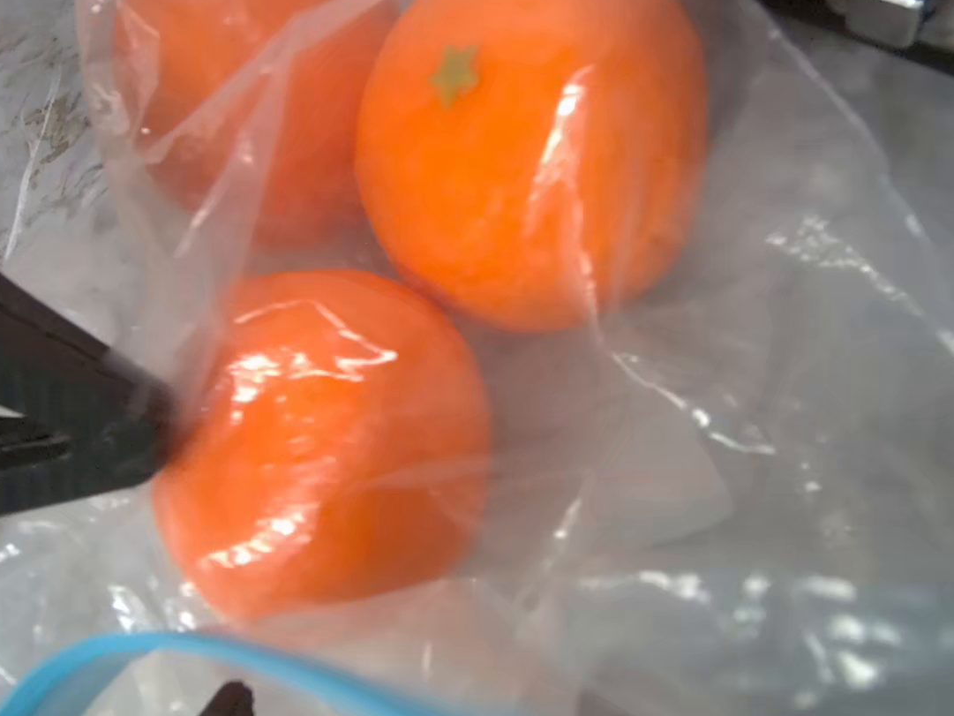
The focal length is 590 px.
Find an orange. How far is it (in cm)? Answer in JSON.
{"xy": [536, 102], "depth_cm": 10.7}
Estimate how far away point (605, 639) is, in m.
0.12
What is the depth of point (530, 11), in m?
0.11
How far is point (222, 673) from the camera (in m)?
0.16
